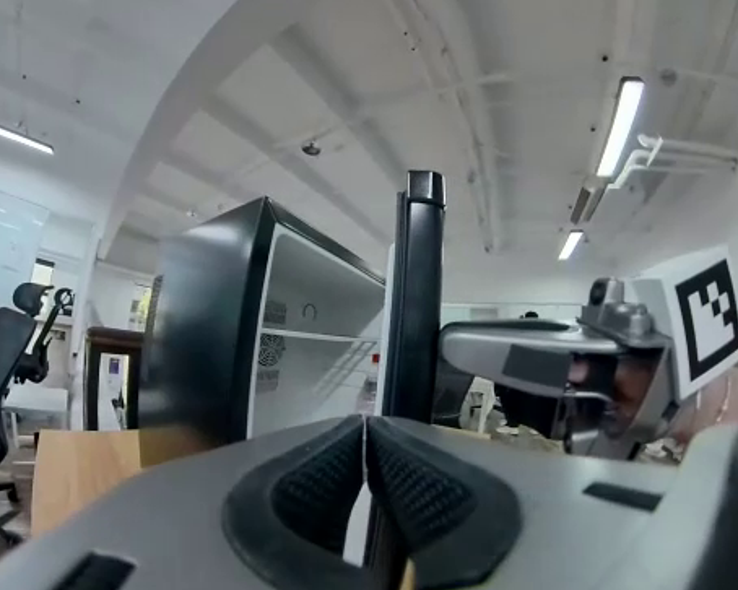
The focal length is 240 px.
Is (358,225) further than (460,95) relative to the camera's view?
Yes

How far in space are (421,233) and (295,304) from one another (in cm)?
45.4

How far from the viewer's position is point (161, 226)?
514.5 centimetres

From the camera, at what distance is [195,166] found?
3640mm

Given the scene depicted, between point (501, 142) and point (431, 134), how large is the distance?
0.908 m

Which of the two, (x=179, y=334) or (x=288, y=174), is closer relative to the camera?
(x=179, y=334)

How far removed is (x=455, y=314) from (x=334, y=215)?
4093 mm

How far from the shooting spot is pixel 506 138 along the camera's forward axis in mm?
2538

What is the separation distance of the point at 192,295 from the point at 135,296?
773.1 cm

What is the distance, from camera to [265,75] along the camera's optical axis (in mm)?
2161

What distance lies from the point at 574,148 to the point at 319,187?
411.8cm

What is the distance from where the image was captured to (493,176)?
3215 millimetres

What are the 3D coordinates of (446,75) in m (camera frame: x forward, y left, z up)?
(1.798, -0.731, 2.058)

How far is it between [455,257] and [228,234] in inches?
261.09

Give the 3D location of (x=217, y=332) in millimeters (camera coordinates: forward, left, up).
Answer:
(237, 162, -40)

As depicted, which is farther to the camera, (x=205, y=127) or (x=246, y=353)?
(x=205, y=127)

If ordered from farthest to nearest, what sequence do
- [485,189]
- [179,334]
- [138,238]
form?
[138,238] → [485,189] → [179,334]

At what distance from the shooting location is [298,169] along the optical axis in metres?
3.873

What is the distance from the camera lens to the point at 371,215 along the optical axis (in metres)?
5.522

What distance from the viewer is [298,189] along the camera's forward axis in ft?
14.613

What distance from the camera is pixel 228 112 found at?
2.664m

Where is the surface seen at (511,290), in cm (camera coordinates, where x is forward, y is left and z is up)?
(558.0, -349.7, 12.0)

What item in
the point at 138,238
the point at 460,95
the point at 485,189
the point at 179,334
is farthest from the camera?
the point at 138,238
